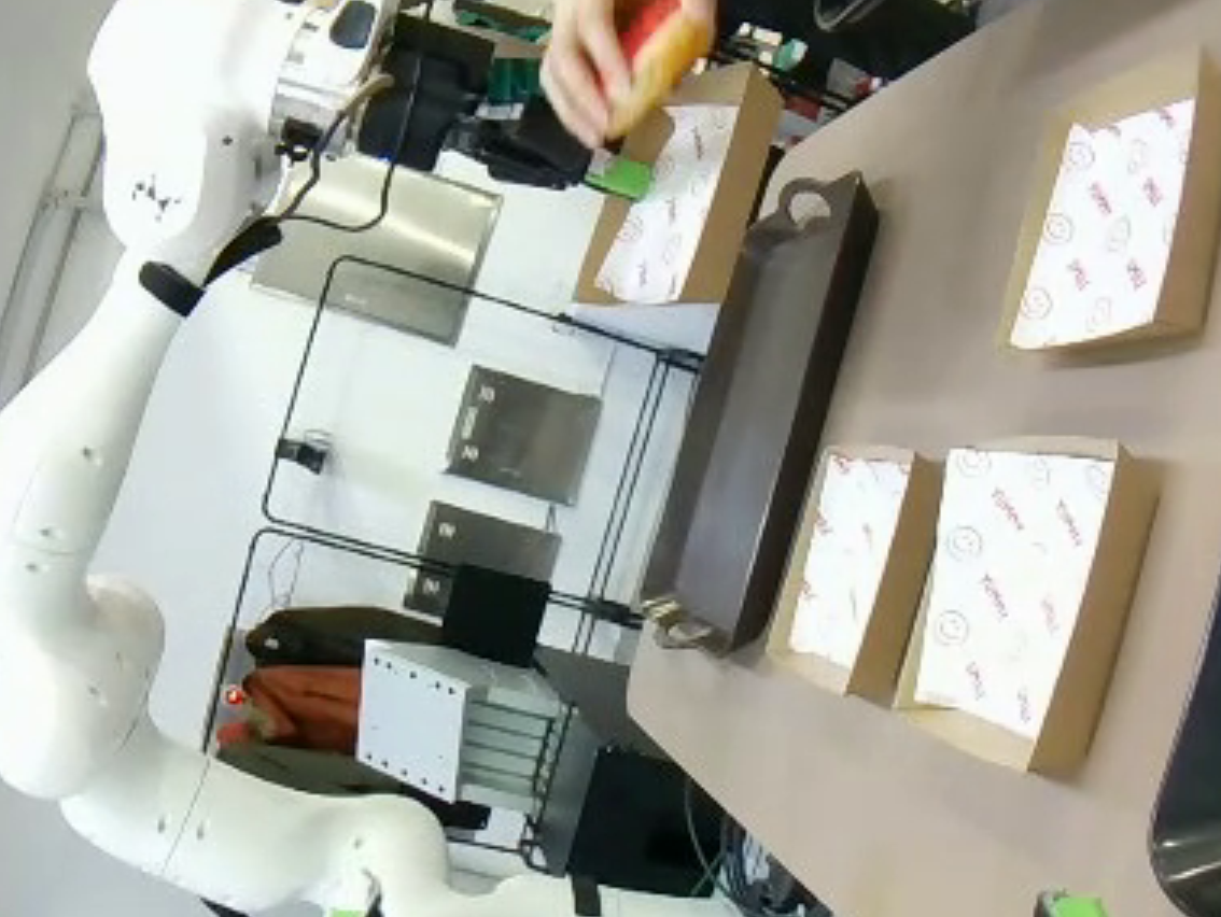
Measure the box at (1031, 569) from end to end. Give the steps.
Real span ~ 14.8 cm
Edge pixels: (988, 756), (1061, 441)
Apparent span = sqrt((1061 - 988)**2 + (756 - 441)**2) = 323 px
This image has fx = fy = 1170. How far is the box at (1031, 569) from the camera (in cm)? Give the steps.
Depth = focal length * real span / apparent span = 1170 * 14.8 / 323 = 53.6 cm
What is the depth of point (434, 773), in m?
2.033
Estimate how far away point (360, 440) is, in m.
4.079
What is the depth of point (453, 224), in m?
4.187
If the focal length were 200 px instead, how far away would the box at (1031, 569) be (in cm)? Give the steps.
Depth = focal length * real span / apparent span = 200 * 14.8 / 323 = 9.2 cm
